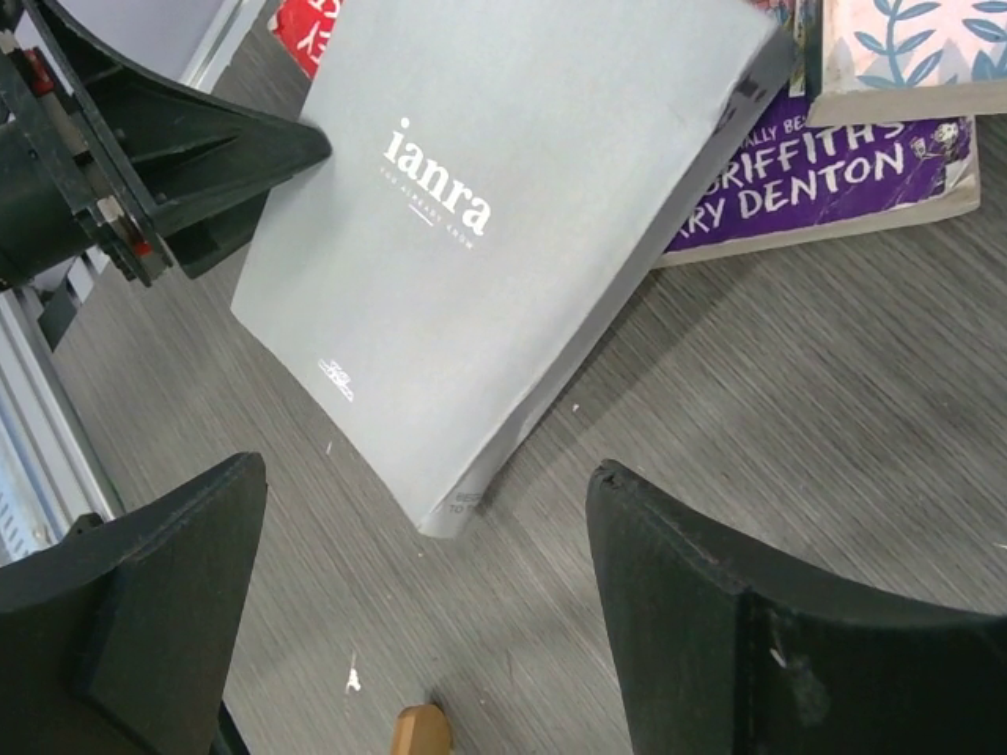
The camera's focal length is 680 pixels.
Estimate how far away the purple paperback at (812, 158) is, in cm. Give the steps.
Physical span ≈ 4.4 cm
Opposite edges: (799, 94), (826, 222)
Span in pixels = √((826 − 799)² + (222 − 94)²) = 131 px
Depth = focal length × physical span ÷ span in pixels = 680 × 4.4 ÷ 131 = 22.8 cm
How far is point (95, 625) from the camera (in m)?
0.077
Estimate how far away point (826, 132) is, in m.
0.217
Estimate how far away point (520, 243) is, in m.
0.238
